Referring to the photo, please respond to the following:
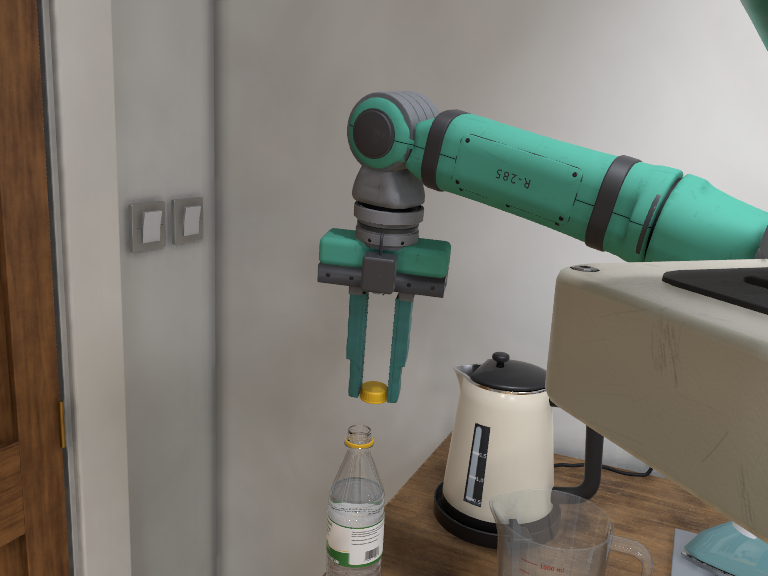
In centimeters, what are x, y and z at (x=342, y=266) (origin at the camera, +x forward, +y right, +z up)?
(70.7, -4.2, 2.2)

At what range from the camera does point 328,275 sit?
2.331 ft

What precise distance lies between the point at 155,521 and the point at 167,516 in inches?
1.40

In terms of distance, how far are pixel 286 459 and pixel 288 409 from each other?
0.114 metres

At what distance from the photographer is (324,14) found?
4.179 feet

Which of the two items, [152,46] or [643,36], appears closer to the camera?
[643,36]

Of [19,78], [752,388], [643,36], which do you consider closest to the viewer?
[752,388]

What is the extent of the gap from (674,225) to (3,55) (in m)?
0.795

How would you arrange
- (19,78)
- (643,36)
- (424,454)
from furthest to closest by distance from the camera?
(424,454) → (643,36) → (19,78)

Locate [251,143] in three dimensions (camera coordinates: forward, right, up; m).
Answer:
(1.388, -0.261, 0.285)

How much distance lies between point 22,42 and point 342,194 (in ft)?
1.957

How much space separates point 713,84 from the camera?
1039mm

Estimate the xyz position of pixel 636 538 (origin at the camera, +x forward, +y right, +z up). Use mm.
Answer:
(977, 350, -347)

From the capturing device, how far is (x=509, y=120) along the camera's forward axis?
1.172 metres

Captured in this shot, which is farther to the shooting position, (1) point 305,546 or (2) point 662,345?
(1) point 305,546

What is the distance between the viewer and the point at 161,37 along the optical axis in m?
1.251

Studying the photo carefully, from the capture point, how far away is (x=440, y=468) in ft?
3.774

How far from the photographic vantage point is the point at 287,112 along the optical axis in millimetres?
1342

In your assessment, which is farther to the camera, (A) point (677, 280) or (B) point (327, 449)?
(B) point (327, 449)

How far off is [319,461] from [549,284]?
614 mm

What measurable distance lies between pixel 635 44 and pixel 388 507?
31.00 inches

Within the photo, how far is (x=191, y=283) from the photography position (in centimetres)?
141.9

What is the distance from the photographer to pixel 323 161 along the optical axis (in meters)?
1.330
